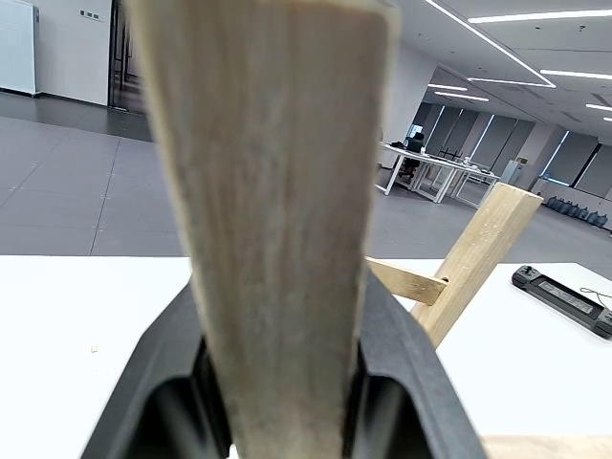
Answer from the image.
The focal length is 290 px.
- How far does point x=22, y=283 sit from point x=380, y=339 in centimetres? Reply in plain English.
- The distance of point x=380, y=339 from point x=22, y=283 is about 39.5 cm.
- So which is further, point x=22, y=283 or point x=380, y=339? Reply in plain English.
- Of point x=22, y=283 and point x=380, y=339, the more distant from the viewpoint is point x=22, y=283.
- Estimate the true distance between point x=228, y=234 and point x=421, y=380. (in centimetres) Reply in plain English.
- The estimated distance from point x=421, y=380 to point x=228, y=234 is 4.6 cm.
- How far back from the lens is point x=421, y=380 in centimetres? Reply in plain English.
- From the lens, point x=421, y=380 is about 5.5 cm away.
